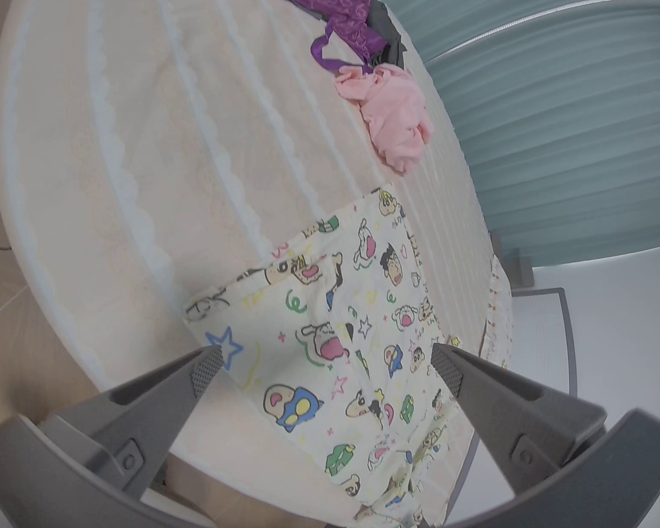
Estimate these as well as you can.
**Question:** Distance from the surface at (525,202) to the surface at (159,288)?
**Answer:** about 184.6 cm

**Question:** Distance from the surface at (403,148) to the surface at (503,313)?
**Answer:** about 94.2 cm

**Question:** Distance from the surface at (498,65) to the surface at (188,249)?
**Answer:** about 168.3 cm

**Question:** How do the surface at (261,329) and the surface at (403,148) compare, which is closer to the camera?
**Answer:** the surface at (261,329)

**Question:** Where along the depth axis is the surface at (503,313), counting from the camera?
**Answer:** about 84.4 cm

**Question:** Tell me the distance from the viewpoint to the surface at (525,202).
**Answer:** about 118.9 cm

**Question:** Estimate the camera's range to the surface at (188,249).
**Answer:** about 13.7 cm

